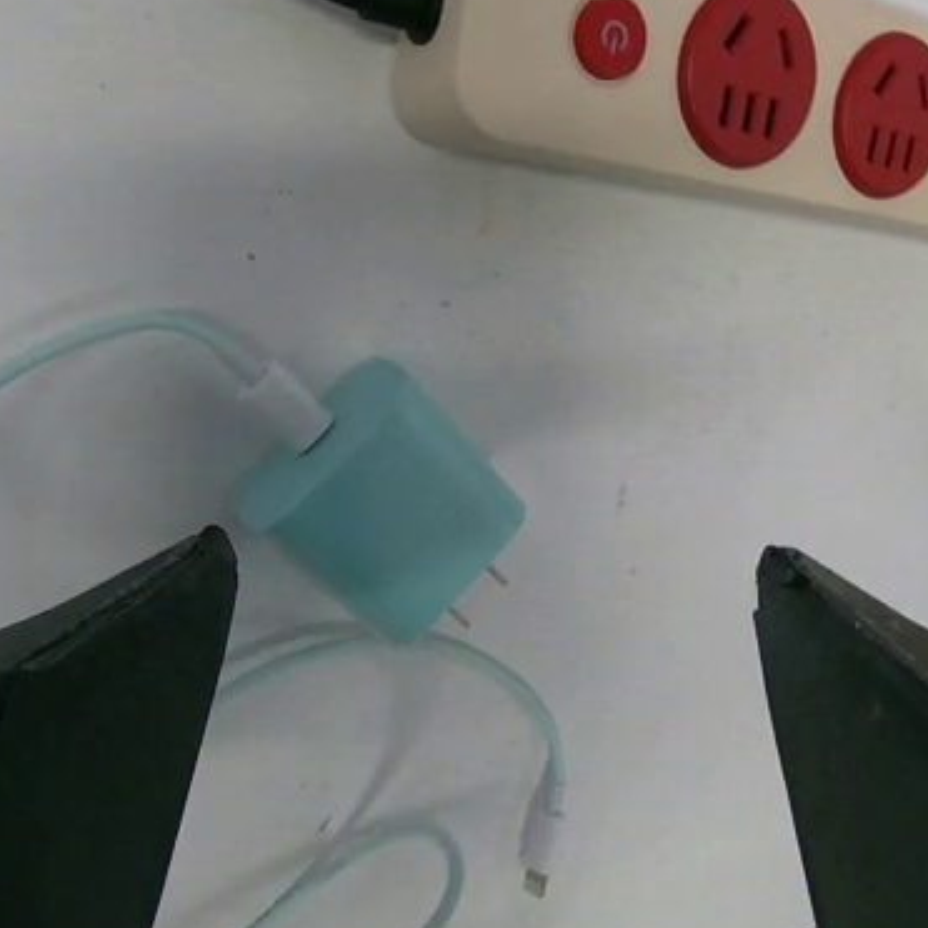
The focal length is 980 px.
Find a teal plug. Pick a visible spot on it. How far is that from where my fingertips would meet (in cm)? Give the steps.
Where the fingertips would meet: pixel (492, 563), depth ~ 14.9 cm
Teal plug: pixel (393, 509), depth ~ 19.0 cm
Ahead = object depth - fingertip depth = 19.0 - 14.9 = 4.1 cm
Right of the fingertips ~ -2.1 cm
Down from the fingertips ~ -0.6 cm
Distance = sqrt(ahead**2 + right**2 + down**2) = sqrt(4.1**2 + (-2.1)**2 + (-0.6)**2) = 4.6 cm
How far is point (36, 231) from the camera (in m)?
0.171
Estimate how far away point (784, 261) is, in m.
0.259
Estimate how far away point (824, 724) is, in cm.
11.2
